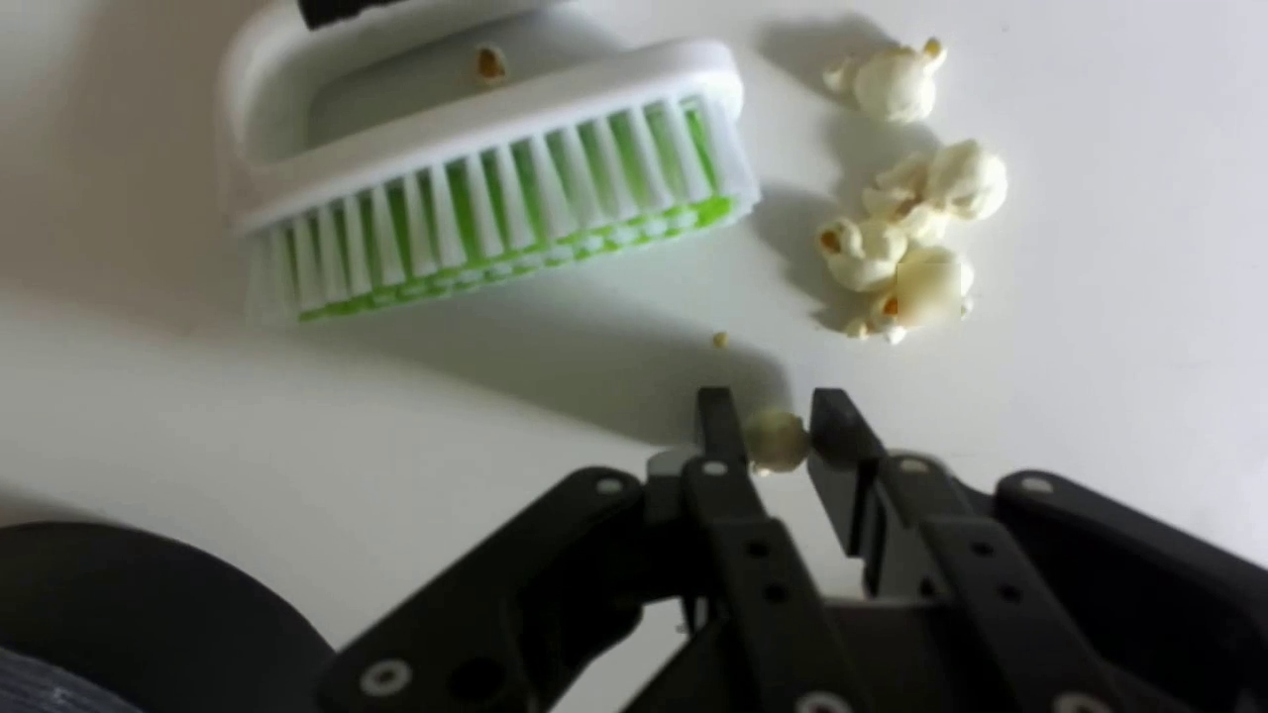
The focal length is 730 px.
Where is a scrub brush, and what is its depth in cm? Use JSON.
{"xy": [579, 164], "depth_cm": 12.9}
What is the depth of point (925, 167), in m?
0.160
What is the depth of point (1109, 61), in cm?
15.9
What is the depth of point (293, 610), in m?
0.186
